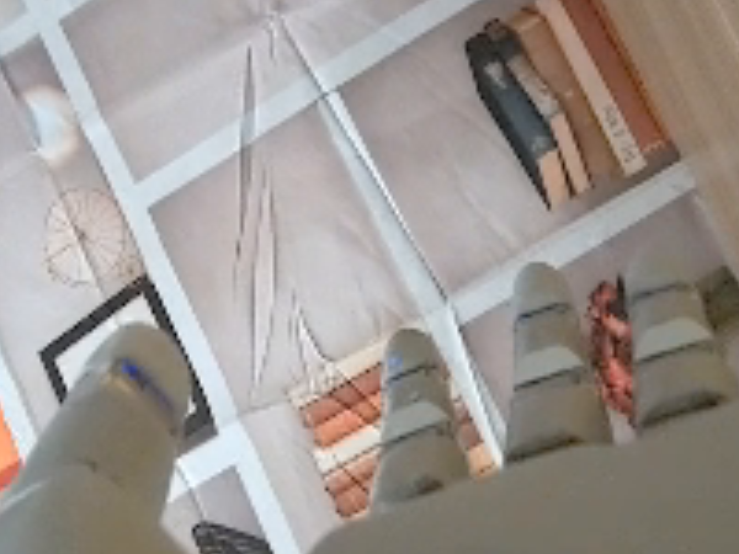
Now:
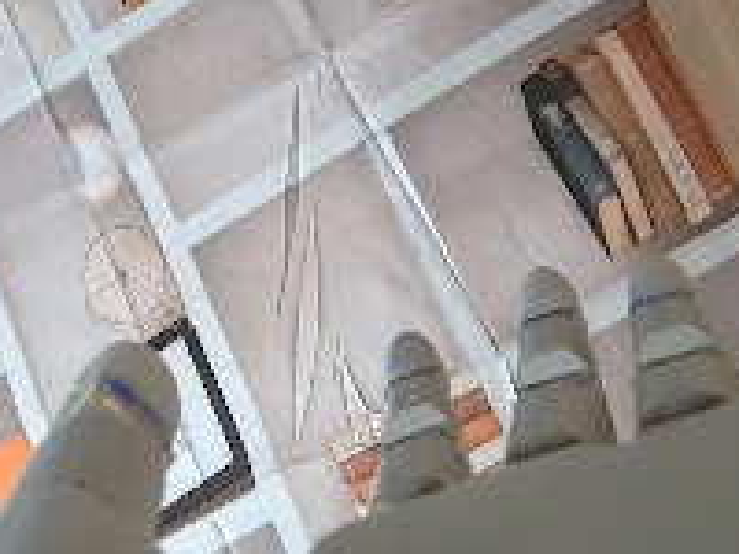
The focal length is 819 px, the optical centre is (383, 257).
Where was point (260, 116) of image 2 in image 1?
[213, 77]
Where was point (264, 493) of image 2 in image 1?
[225, 439]
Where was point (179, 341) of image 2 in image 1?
[140, 297]
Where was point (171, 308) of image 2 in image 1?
[131, 266]
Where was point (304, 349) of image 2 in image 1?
[262, 303]
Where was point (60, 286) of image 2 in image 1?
[21, 247]
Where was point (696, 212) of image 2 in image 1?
[630, 164]
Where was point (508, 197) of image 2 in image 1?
[452, 152]
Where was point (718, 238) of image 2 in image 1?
[650, 189]
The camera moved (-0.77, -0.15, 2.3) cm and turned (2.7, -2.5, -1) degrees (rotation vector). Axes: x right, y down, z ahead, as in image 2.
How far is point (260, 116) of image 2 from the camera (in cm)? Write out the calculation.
Same point in image 1: (213, 77)
Lens distortion: small, but non-square pixels can throw off triangulation
Depth ≈ 54.6 cm
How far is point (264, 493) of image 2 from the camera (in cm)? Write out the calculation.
Same point in image 1: (225, 439)
Lens distortion: small, but non-square pixels can throw off triangulation
Depth ≈ 50.8 cm
